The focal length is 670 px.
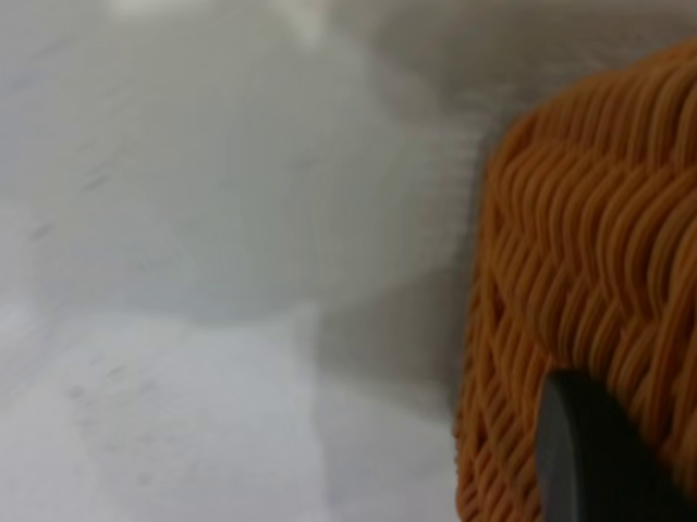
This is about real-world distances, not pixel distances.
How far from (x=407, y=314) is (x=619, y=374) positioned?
95 mm

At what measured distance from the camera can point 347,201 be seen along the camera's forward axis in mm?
179

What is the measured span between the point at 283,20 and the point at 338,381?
0.346ft

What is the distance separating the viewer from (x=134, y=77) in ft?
0.475

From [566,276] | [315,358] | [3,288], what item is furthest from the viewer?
[315,358]

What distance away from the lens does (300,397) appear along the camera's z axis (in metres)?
0.201

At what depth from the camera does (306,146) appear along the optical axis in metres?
0.167

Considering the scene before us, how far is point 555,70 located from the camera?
18.6 cm

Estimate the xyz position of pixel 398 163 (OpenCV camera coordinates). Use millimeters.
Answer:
(11, -28, 179)

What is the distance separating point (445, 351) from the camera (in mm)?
216

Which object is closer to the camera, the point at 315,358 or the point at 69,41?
the point at 69,41

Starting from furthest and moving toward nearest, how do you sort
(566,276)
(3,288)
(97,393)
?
(97,393) → (3,288) → (566,276)

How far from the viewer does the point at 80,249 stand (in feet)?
0.513

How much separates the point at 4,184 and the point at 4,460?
2.93 inches

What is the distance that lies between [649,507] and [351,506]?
0.159 meters

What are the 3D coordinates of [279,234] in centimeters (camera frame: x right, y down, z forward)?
(-2.0, -0.9, 17.5)

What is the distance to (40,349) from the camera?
0.535ft

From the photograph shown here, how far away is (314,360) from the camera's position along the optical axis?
7.76 inches

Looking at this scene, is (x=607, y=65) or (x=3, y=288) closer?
(x=3, y=288)

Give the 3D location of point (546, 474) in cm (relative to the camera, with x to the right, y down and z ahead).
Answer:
(3.4, 3.7, 12.0)

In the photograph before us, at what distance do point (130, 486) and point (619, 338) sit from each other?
142 mm

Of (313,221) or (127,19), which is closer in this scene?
(127,19)

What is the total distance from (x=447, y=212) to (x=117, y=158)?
0.297 ft
